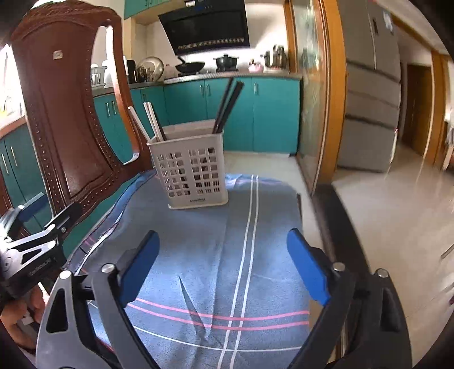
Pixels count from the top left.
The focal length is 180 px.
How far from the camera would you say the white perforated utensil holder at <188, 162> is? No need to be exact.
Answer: 31 centimetres
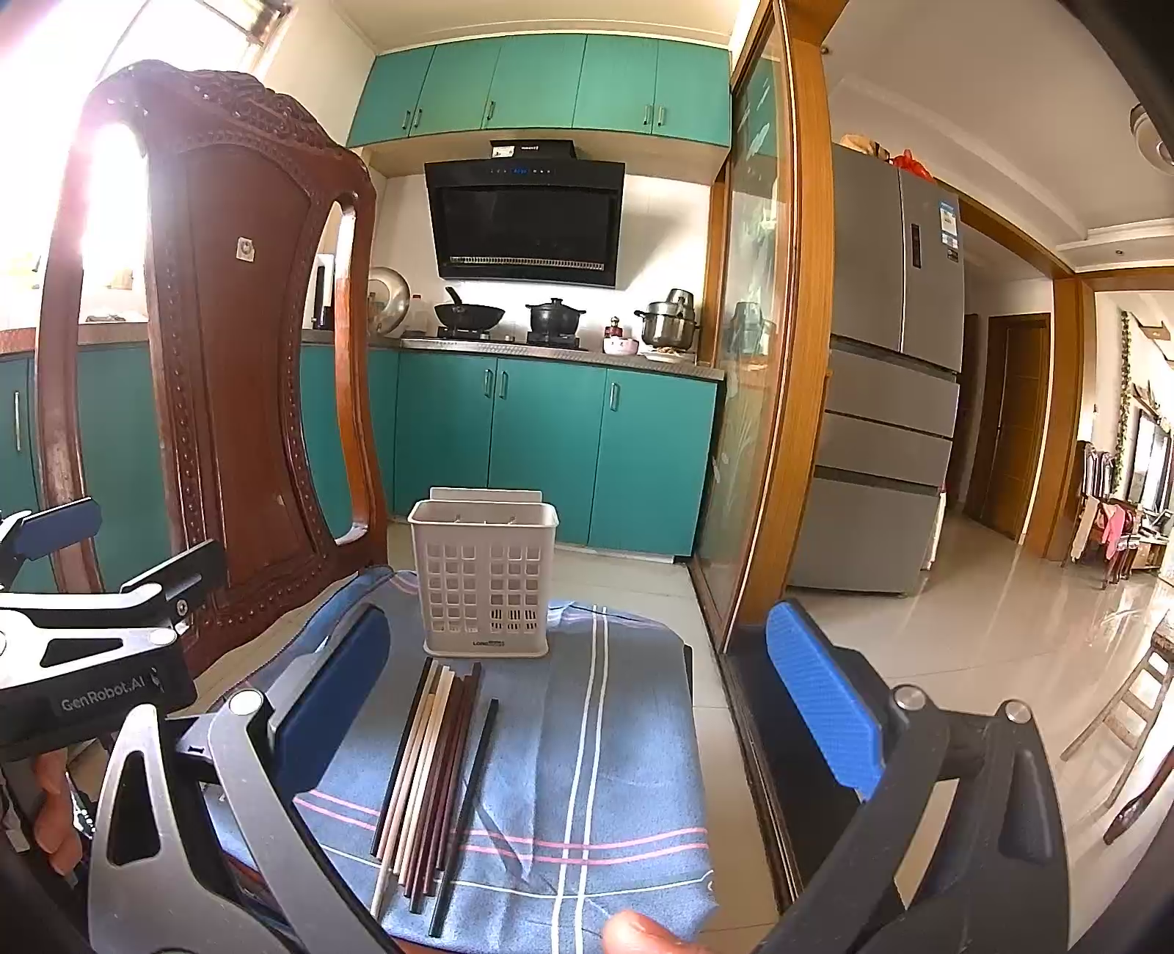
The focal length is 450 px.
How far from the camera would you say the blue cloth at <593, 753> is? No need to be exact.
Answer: 32 centimetres
